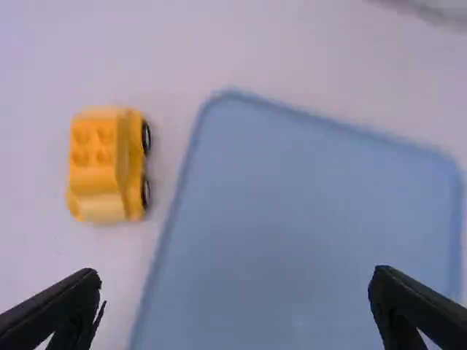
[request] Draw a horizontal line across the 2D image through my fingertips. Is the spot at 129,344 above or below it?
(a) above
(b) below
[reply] b
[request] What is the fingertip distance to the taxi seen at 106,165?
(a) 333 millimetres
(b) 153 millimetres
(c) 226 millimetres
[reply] b
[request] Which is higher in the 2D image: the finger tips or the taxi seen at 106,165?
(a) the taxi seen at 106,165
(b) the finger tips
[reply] a
